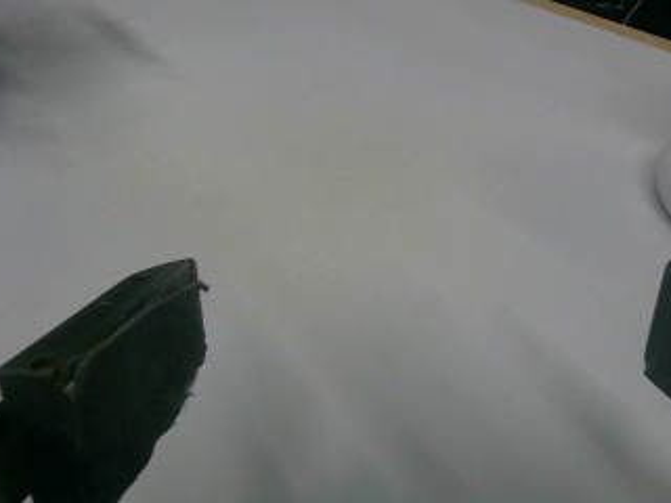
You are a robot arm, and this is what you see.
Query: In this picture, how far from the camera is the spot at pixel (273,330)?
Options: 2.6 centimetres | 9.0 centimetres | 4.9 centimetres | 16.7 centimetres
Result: 16.7 centimetres
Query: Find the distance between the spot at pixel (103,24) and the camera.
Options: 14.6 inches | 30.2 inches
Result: 14.6 inches
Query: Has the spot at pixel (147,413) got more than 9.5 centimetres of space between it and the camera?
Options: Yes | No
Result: No
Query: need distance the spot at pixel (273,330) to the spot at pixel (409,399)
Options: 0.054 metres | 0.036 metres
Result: 0.054 metres
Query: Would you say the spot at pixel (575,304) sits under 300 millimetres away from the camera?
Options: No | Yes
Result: Yes
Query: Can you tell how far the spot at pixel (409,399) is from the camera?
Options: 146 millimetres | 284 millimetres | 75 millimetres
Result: 146 millimetres
